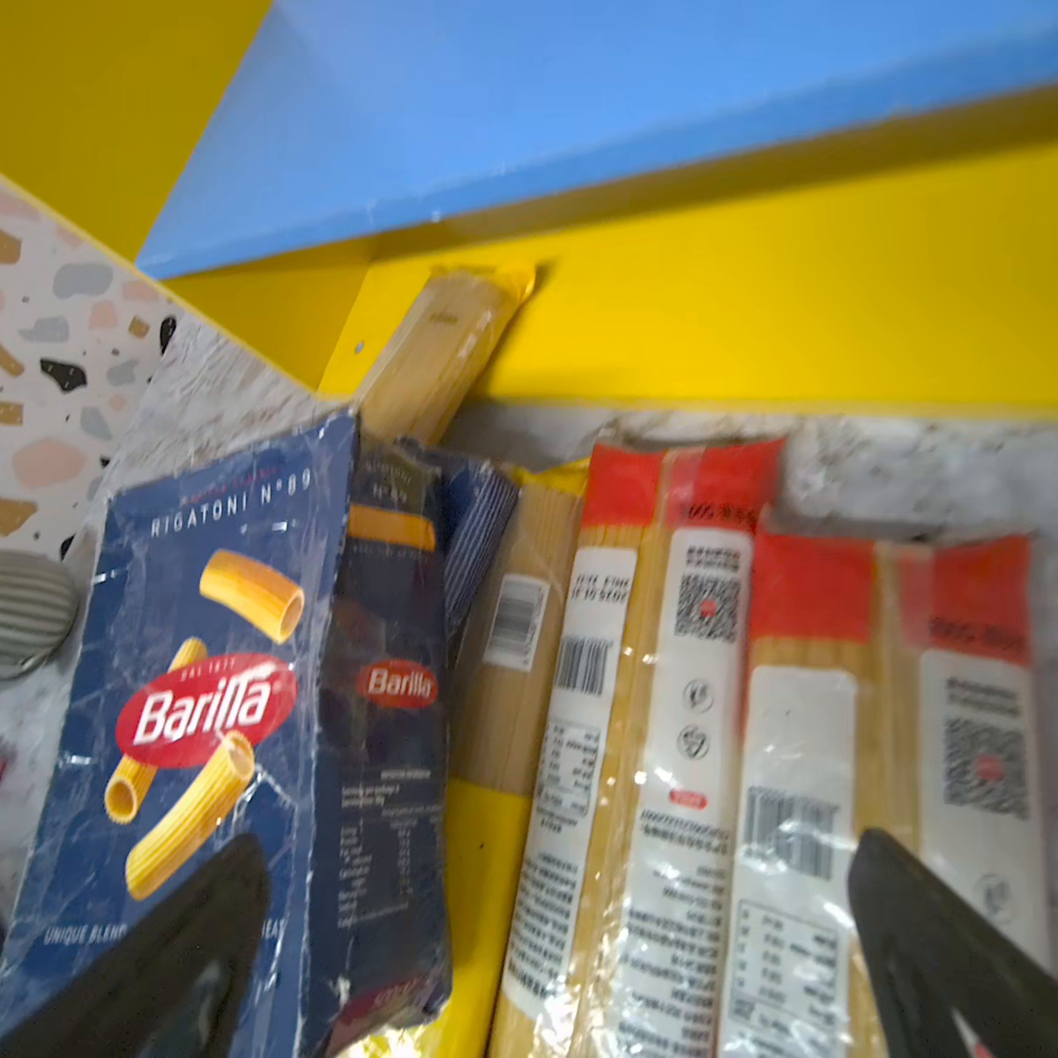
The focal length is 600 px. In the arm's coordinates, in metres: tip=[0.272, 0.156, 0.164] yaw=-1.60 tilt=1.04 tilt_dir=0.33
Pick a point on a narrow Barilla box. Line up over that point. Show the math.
Narrow Barilla box: pixel (391, 697)
Spot straight below the gripper: (755, 852)
Gap right in the picture ≈ -0.103 m
Gap up in the picture ≈ 0.046 m
Picture right, in the arm's axes = (cos(yaw), sin(yaw)) = (cos(-1.60), sin(-1.60)) = (-0.029, -1.000)
Picture up, in the arm's axes = (-sin(yaw), cos(yaw)) = (1.000, -0.029)
Move = gap right × picture right + gap up × picture up = -0.103 × (-0.029, -1.000) + 0.046 × (1.000, -0.029) = (0.049, 0.102) m
New position = tip + move = (0.272, 0.156) + (0.049, 0.102) = (0.321, 0.258) m
Length of the move = √(0.049² + 0.102²) = 0.113 m
Lined up already (within 0.02 m)? 0.113 ≥ 0.02, so no
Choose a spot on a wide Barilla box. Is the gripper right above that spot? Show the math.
Wide Barilla box: pixel (204, 697)
Spot straight below the gripper: (755, 852)
Gap right in the picture ≈ -0.170 m
Gap up in the picture ≈ 0.048 m
Picture right, in the arm's axes = (cos(yaw), sin(yaw)) = (cos(-1.60), sin(-1.60)) = (-0.029, -1.000)
Picture up, in the arm's axes = (-sin(yaw), cos(yaw)) = (1.000, -0.029)
Move = gap right × picture right + gap up × picture up = -0.170 × (-0.029, -1.000) + 0.048 × (1.000, -0.029) = (0.053, 0.169) m
New position = tip + move = (0.272, 0.156) + (0.053, 0.169) = (0.325, 0.325) m
Length of the move = √(0.053² + 0.169²) = 0.177 m
Lined up (within 0.02 m)? 0.177 ≥ 0.02, so no
